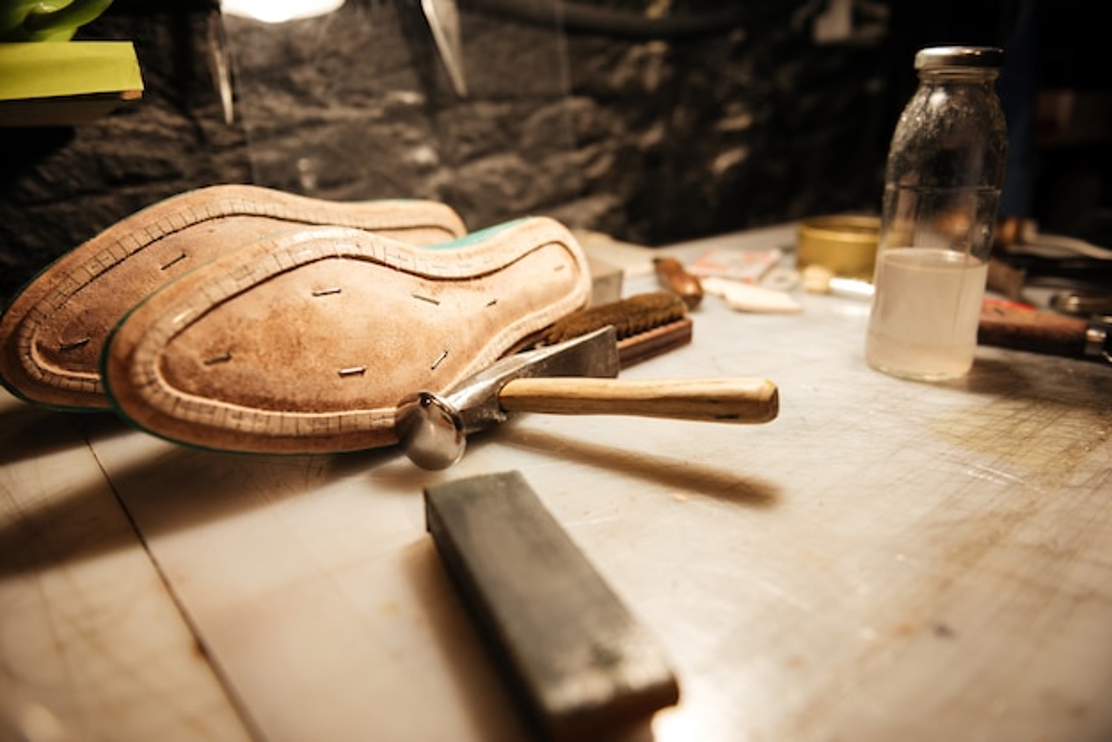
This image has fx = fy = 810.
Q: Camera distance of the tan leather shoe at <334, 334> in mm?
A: 394
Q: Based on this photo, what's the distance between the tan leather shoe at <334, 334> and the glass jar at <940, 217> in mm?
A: 397
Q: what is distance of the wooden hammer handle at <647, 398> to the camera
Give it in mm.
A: 397
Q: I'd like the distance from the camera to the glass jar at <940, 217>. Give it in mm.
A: 535
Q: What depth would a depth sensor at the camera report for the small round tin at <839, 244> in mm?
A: 741
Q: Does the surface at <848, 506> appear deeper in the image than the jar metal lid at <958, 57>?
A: No
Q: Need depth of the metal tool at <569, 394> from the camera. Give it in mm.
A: 417
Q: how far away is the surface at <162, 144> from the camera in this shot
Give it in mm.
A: 670
